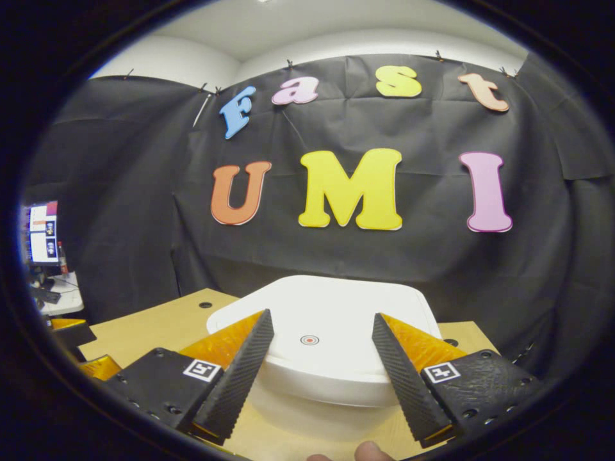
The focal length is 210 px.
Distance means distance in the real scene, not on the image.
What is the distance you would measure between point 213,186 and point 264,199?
31.5 cm

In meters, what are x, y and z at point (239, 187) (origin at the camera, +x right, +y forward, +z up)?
(-0.290, 0.818, 0.206)

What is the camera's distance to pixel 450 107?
1.597ft

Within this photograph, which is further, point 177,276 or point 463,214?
point 177,276

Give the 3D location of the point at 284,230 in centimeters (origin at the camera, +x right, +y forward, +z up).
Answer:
(-8.5, 73.6, -0.1)

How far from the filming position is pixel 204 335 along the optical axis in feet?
1.61

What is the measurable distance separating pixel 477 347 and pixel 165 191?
4.929ft

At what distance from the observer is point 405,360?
0.08 m

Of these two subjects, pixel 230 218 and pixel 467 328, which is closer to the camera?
pixel 467 328

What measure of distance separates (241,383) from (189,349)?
3.6 centimetres

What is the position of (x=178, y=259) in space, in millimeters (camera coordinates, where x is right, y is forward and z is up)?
(-718, 951, -171)

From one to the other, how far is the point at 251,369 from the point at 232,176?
88.3 cm

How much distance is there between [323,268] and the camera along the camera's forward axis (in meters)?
0.68

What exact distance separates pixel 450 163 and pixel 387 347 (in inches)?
26.04

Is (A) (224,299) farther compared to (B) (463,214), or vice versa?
(A) (224,299)

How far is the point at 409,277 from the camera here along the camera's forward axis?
560 millimetres

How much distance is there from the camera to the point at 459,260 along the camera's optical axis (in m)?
0.49

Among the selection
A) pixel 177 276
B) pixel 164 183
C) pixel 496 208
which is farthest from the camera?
pixel 177 276

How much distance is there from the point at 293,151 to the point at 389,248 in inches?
20.83

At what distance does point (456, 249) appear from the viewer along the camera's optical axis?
0.49m

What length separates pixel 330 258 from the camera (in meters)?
0.67

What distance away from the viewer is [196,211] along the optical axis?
886 mm

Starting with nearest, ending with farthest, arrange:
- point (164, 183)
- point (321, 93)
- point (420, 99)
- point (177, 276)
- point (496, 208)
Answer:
point (496, 208)
point (420, 99)
point (321, 93)
point (164, 183)
point (177, 276)
